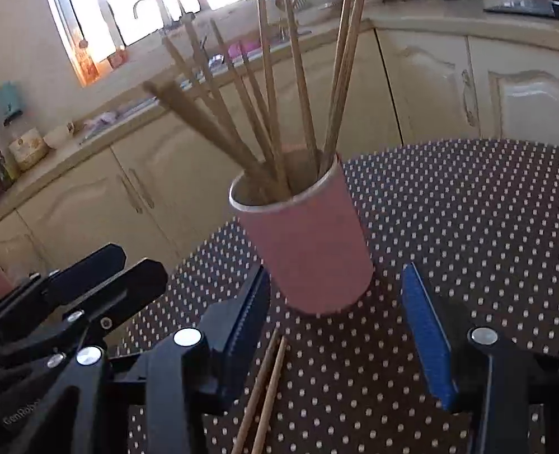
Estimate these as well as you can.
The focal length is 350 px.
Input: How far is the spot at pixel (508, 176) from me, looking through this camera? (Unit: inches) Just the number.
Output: 11.4
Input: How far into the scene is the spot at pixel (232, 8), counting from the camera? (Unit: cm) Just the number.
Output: 128.6
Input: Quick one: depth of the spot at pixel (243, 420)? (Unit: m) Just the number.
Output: 0.217
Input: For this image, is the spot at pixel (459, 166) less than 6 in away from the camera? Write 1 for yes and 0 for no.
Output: 0
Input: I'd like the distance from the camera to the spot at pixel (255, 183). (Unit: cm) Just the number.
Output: 24.5
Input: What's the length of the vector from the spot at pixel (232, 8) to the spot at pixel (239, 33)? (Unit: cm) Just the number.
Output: 13.8
